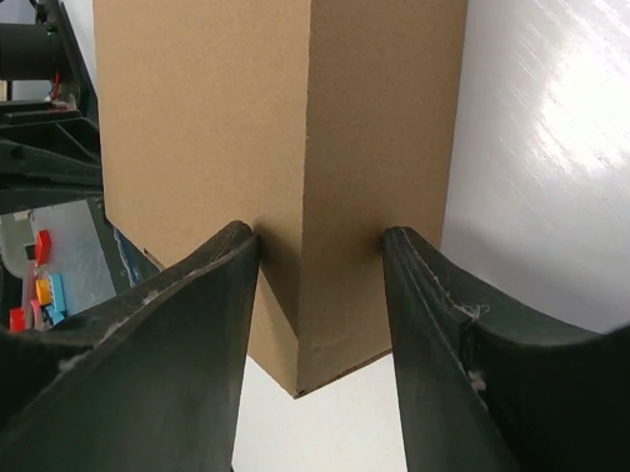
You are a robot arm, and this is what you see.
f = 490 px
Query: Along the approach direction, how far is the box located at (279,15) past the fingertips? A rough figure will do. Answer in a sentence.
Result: For the fingertips to be even with the box located at (279,15), the arm must advance 3 cm.
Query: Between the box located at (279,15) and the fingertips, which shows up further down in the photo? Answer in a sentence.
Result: In the photo, the fingertips appear further down.
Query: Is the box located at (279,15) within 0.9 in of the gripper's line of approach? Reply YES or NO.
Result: NO
